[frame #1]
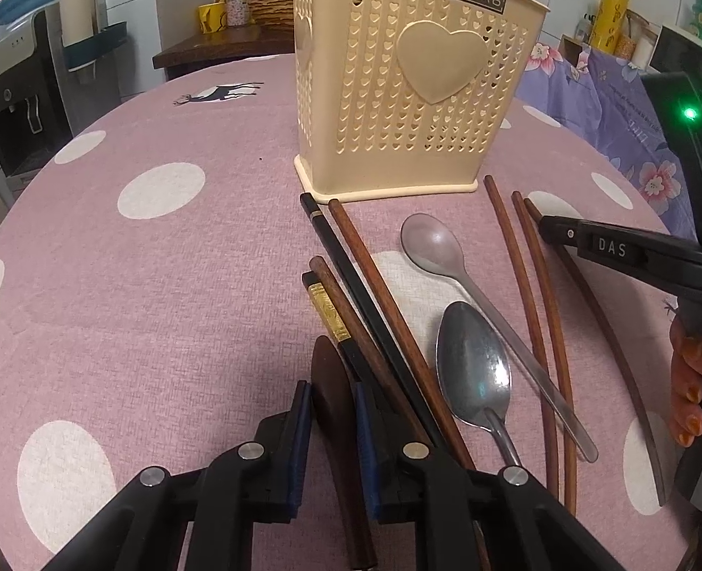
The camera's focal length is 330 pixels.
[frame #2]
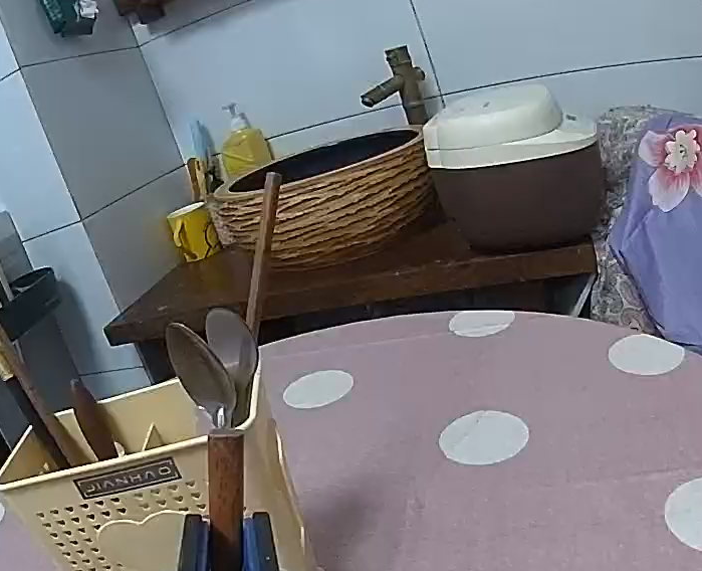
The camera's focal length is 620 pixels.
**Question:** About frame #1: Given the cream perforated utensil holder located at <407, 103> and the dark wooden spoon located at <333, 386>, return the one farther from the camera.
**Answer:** cream perforated utensil holder

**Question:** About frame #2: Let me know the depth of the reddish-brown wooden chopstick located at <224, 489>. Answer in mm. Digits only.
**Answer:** 114

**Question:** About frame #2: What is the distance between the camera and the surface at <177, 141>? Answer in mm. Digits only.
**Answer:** 1334

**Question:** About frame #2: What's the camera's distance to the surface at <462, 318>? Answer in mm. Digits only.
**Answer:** 663

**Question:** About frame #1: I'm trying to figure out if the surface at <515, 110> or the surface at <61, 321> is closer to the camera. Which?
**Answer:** surface at <61, 321>

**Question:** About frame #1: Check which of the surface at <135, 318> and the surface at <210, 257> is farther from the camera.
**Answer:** surface at <210, 257>

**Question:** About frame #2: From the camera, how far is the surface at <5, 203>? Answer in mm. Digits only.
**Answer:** 1017

